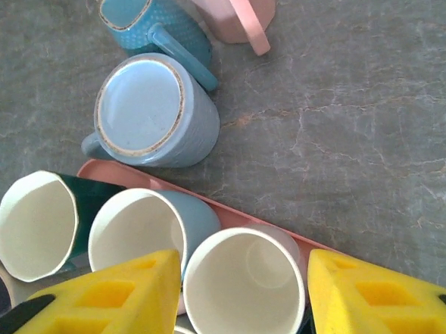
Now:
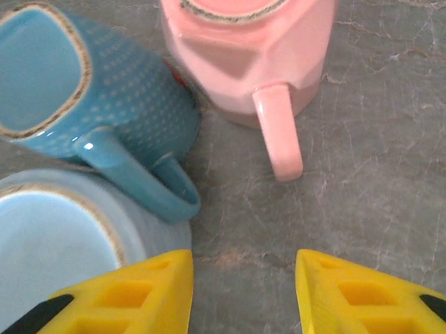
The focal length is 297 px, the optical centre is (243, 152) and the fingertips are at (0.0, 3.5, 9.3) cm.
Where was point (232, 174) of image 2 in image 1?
[235, 72]
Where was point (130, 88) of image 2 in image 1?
[169, 6]
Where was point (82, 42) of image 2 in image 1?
out of view
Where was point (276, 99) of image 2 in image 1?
out of view
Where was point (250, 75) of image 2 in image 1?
out of view
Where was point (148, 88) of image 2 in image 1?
[177, 10]
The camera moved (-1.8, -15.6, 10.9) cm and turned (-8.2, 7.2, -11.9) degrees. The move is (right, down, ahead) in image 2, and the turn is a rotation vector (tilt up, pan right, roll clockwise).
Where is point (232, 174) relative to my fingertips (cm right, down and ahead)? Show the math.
Same point in image 1: (235, 72)
Lens distortion: small
Without the rotation = (235, 72) rotated by (8.2, -7.2, 11.9) degrees = (219, 20)
Shift in y = 20 - 174 = -154 px
Pixels from centre = 20 - 152 = -132 px
Depth = (focal length · move down - pixels from centre · move ahead) / shift = (297 · (-15.6) - (-132) · 10.9) / (-154) = (-4633.2 - (-1438.8)) / (-154) = -3194.4 / (-154) = 20.7 cm
Right of the camera = (x - centre x) · depth / focal length = (232 - 243) · 20.7 / 297 = -0.8 cm
Down from the camera = (y - centre y) · depth / focal length = (174 - 152) · 20.7 / 297 = 1.5 cm
From the fingertips = (right, down, depth) - fingertips = (-0.8, 1.5, 20.7) - (0.0, 3.5, 9.3) = (-0.8, -2.0, 11.4) cm
Between the fingers? no
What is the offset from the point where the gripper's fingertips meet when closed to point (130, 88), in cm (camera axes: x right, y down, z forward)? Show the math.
Same point in image 1: (169, 6)
Lens distortion: small
Without the rotation = (169, 6) rotated by (8.2, -7.2, 11.9) degrees = (160, -76)
Shift in y = -76 - 88 = -164 px
Pixels from centre = -76 - 152 = -228 px
Depth = (focal length · move down - pixels from centre · move ahead) / shift = (297 · (-15.6) - (-228) · 10.9) / (-164) = (-4633.2 - (-2485.2)) / (-164) = -2148 / (-164) = 13.1 cm
Right of the camera = (x - centre x) · depth / focal length = (130 - 243) · 13.1 / 297 = -5.0 cm
Down from the camera = (y - centre y) · depth / focal length = (88 - 152) · 13.1 / 297 = -2.8 cm
From the fingertips = (right, down, depth) - fingertips = (-5.0, -2.8, 13.1) - (0.0, 3.5, 9.3) = (-5.0, -6.3, 3.8) cm
Between the fingers? no
